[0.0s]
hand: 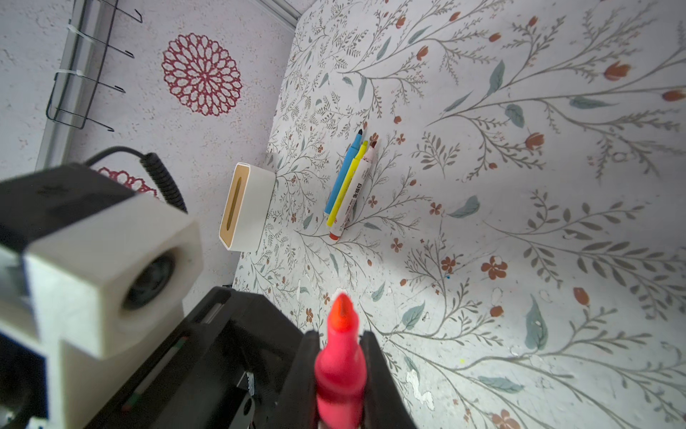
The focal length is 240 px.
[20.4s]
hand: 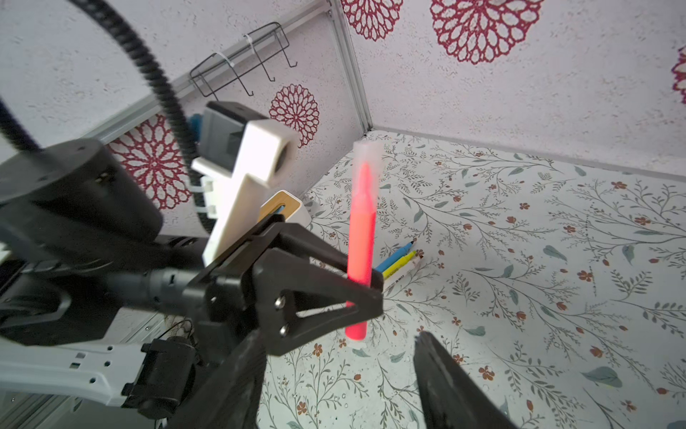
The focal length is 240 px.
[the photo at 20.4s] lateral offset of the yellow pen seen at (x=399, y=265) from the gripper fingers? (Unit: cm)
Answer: 11.4 centimeters to the right
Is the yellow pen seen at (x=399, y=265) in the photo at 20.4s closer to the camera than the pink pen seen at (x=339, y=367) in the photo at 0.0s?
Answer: nope
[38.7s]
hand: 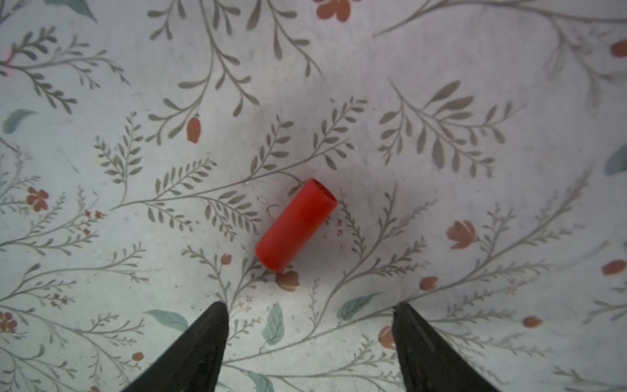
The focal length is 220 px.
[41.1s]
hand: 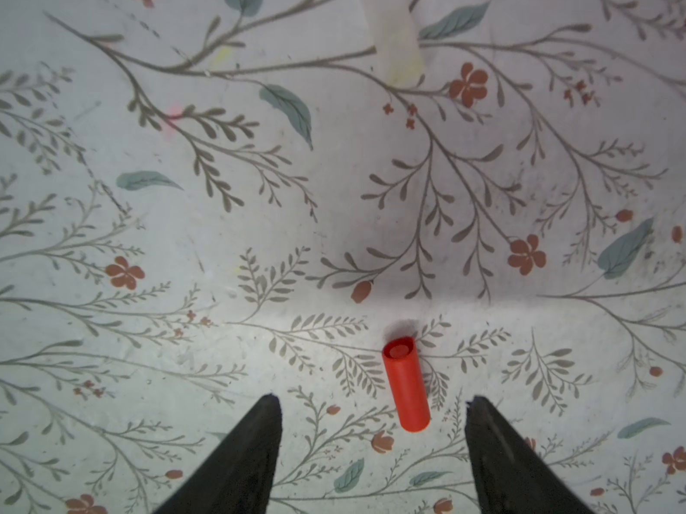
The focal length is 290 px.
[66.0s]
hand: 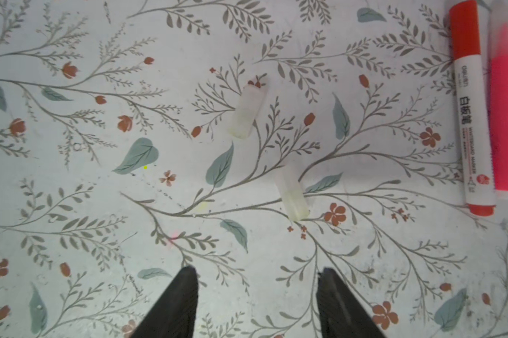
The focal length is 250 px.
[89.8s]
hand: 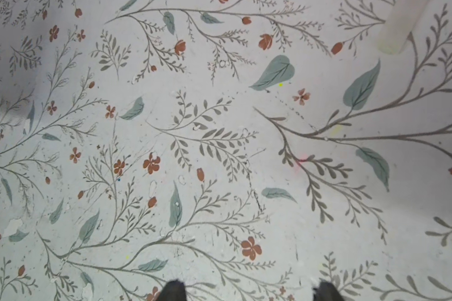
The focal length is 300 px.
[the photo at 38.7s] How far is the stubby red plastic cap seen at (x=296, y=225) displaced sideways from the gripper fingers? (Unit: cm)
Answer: 0.6 centimeters to the left
